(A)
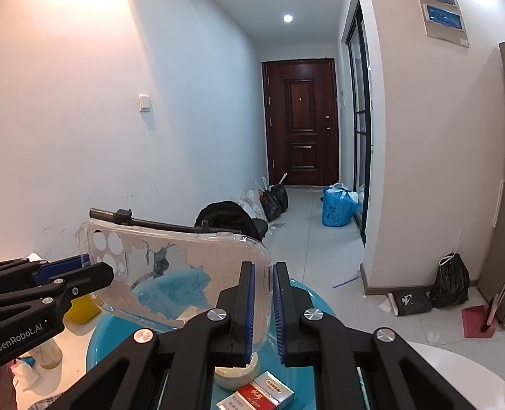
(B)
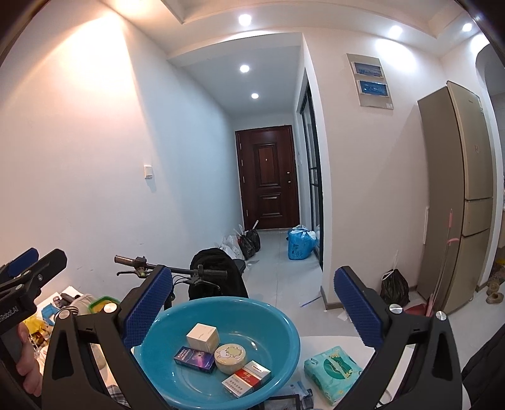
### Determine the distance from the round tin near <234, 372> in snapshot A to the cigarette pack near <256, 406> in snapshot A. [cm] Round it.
6

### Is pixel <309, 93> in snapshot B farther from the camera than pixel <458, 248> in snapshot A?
yes

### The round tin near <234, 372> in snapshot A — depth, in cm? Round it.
25

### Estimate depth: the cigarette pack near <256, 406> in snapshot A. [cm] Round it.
21

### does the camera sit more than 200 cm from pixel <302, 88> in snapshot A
yes

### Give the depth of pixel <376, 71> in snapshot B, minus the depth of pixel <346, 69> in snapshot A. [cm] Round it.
-141

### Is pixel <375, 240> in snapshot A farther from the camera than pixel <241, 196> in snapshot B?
no

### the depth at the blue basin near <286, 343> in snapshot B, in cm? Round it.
31

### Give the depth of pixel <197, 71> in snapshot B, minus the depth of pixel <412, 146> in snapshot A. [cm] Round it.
67

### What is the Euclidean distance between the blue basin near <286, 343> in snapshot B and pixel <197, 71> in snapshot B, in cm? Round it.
238

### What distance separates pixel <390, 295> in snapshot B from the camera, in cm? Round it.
113

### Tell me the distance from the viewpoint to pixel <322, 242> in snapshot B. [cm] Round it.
227

